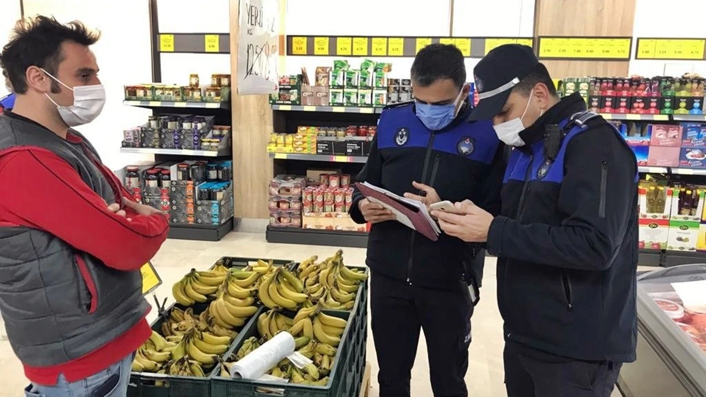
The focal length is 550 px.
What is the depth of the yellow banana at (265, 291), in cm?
243.0
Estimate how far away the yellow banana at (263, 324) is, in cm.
232.6
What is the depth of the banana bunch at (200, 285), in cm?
256.2
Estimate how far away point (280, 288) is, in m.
2.441
